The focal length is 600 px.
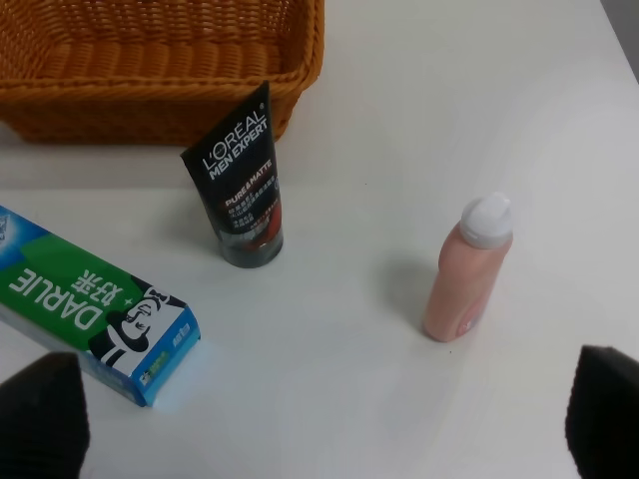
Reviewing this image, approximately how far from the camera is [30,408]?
0.300ft

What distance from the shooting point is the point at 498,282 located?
0.436m

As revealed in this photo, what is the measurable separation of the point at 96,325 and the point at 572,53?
0.498 metres

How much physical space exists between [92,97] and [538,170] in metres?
0.352

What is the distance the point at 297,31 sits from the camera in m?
0.523

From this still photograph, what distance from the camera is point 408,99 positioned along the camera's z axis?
555 millimetres

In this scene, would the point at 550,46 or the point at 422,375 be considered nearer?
the point at 422,375

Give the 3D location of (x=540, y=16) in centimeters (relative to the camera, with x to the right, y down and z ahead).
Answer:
(22.9, -23.3, 62.4)

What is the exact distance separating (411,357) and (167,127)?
0.266 m

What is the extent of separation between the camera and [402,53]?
59.5 cm

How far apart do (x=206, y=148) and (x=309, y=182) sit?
16.1 cm

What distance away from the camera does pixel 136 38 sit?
0.578 meters

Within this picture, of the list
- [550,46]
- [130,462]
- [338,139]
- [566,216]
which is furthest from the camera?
[550,46]

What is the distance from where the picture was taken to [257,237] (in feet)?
1.372

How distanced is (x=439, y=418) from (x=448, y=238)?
115 millimetres

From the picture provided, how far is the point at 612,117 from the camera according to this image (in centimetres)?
53.4

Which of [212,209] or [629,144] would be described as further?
[629,144]

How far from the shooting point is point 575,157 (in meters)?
0.507

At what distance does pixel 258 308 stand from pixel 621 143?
339 millimetres

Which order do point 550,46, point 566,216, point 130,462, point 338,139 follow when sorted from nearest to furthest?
point 130,462 → point 566,216 → point 338,139 → point 550,46

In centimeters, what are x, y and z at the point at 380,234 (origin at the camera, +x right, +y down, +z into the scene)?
(4.9, -0.7, 46.5)

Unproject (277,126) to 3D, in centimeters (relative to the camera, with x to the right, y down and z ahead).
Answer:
(-3.3, -9.6, 49.5)

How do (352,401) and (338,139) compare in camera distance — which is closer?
(352,401)
